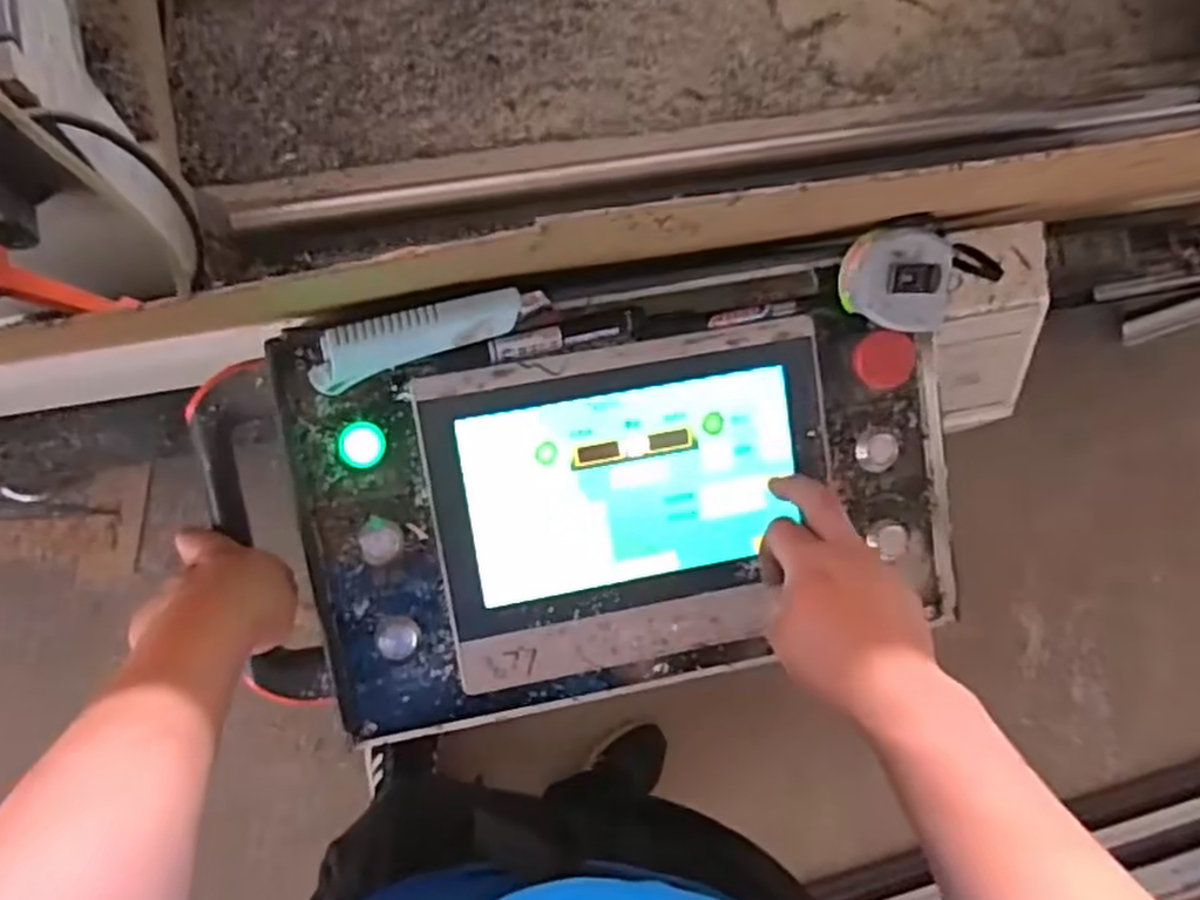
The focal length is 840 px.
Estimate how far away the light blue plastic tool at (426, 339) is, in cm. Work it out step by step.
Opposite edges: (307, 377), (544, 293)
True size across the view ≈ 15.5 cm
Size in pixels = √((544 − 307)² + (377 − 293)²) = 251 px
Distance from the camera = focal length × true size / size in pixels = 840 × 15.5 / 251 = 51.9 cm
